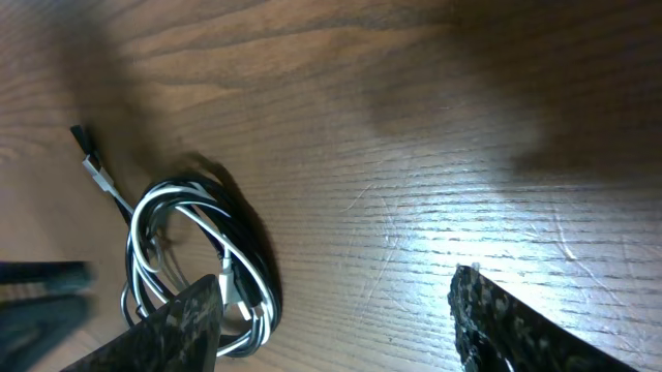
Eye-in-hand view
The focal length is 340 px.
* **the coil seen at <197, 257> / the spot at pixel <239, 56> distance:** 6 in
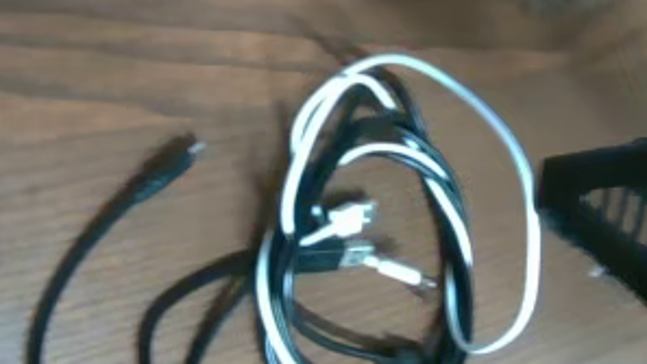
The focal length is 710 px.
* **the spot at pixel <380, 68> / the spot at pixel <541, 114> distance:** 4 in
